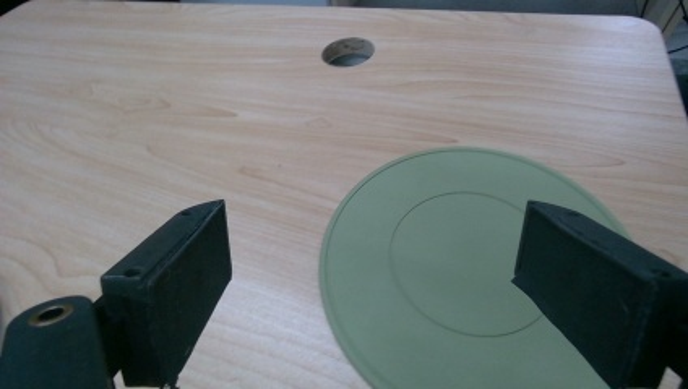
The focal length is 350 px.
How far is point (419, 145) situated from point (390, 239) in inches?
3.14

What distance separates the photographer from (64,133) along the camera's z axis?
0.31 metres

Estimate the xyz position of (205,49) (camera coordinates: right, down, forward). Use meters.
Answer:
(-0.144, -0.151, 0.366)

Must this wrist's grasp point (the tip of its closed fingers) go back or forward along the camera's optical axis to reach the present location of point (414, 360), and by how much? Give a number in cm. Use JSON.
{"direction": "forward", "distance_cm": 4.3}

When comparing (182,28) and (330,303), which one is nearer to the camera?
(330,303)

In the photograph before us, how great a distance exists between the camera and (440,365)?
15.3cm

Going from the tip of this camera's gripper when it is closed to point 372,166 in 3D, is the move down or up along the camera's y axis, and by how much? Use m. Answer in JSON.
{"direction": "up", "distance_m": 0.025}

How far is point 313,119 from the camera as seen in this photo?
27.4 cm

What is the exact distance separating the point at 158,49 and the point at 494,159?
0.36 meters

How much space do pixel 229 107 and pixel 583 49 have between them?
0.962 feet

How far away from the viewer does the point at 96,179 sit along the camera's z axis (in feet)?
0.88

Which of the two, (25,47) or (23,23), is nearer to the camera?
(25,47)

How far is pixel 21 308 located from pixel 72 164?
4.79 inches

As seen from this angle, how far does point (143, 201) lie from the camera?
245 millimetres

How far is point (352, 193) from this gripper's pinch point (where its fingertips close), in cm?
10.6

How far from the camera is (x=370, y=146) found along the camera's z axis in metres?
0.25

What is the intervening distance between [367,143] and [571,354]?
166 millimetres

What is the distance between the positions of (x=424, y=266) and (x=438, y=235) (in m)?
0.02

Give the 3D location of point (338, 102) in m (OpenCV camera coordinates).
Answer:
(-0.004, -0.073, 0.282)

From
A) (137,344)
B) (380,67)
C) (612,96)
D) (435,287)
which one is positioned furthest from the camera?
(380,67)

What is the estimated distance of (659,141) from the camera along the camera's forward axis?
216 millimetres

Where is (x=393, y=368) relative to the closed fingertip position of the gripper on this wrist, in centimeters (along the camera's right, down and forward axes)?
(1.3, 7.1, 4.2)

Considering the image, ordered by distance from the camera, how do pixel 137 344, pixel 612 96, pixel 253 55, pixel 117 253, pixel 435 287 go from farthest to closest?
pixel 253 55 → pixel 612 96 → pixel 117 253 → pixel 435 287 → pixel 137 344

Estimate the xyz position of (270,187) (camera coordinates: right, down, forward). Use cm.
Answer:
(-4.9, -0.5, 23.7)

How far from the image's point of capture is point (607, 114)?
236 millimetres

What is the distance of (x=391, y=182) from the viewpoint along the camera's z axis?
0.22 metres

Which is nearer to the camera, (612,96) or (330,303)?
(330,303)
